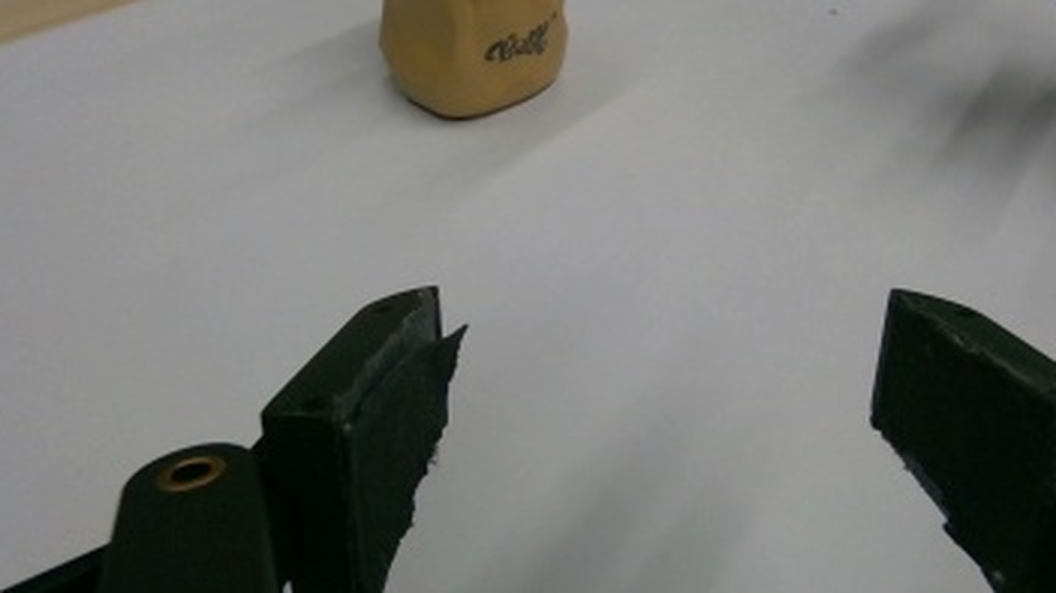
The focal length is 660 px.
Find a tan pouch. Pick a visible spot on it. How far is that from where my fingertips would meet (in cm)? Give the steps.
Where the fingertips would meet: at (660, 332), depth ≈ 11.4 cm
Tan pouch: at (473, 34), depth ≈ 26.3 cm
Forward = object depth - fingertip depth = 26.3 - 11.4 = 14.9 cm
Right of the fingertips ≈ -6.2 cm
Down from the fingertips ≈ -11.0 cm
Total distance = √(forward² + right² + down²) = √(14.9² + (-6.2)² + (-11.0)²) = 19.5 cm
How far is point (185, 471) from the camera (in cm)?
6.6
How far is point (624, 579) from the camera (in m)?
0.180
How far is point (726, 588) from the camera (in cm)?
18.2
